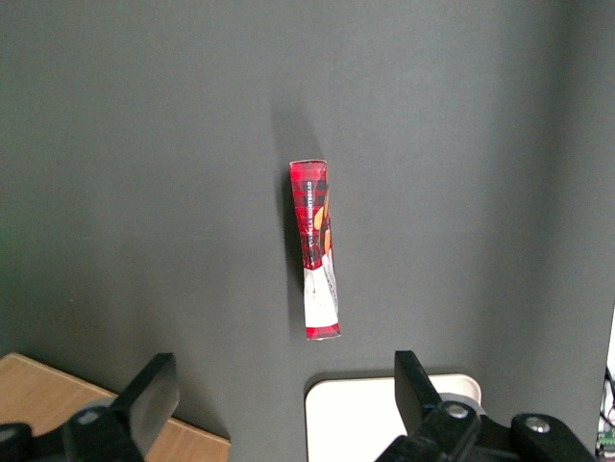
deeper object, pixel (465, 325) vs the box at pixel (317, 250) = pixel (465, 325)
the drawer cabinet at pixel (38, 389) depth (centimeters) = 50
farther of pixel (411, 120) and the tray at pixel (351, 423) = tray at pixel (351, 423)
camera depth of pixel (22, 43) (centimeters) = 48
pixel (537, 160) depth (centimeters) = 51
